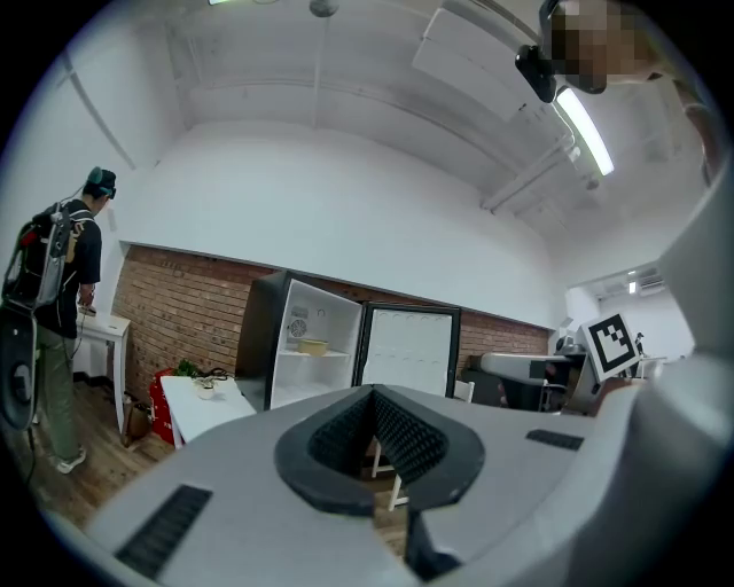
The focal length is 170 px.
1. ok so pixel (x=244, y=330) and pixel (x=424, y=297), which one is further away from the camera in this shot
Pixel (x=424, y=297)
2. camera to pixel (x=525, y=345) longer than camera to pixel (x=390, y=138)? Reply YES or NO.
YES
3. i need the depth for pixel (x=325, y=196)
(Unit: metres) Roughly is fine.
1.3 m
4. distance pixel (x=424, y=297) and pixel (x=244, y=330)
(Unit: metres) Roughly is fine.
1.2 m
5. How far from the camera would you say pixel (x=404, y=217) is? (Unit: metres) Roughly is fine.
1.5 m
